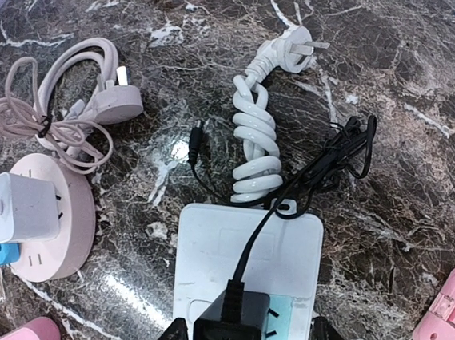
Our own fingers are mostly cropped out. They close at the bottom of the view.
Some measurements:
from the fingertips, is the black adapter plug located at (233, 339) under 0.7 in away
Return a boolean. True
